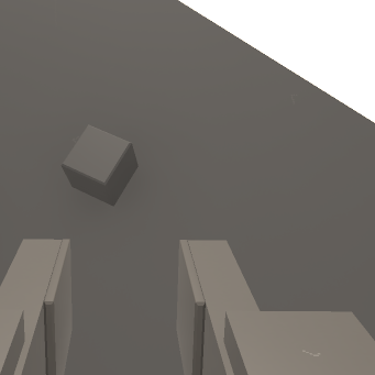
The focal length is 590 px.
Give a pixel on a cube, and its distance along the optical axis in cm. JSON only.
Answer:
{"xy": [100, 164], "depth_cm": 23.6}

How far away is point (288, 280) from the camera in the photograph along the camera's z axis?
0.234m

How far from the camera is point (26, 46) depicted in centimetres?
29.4

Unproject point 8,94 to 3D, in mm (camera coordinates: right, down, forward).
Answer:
(-88, -46, 282)

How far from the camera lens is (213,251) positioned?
0.126 m

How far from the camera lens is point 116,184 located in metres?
0.244

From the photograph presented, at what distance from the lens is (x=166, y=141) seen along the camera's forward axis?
26.5cm

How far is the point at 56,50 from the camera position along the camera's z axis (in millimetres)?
292

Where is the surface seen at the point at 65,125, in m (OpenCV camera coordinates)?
(-0.057, -0.029, 0.272)

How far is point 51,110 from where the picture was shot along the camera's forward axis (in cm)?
27.6

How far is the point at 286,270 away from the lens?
23.6cm
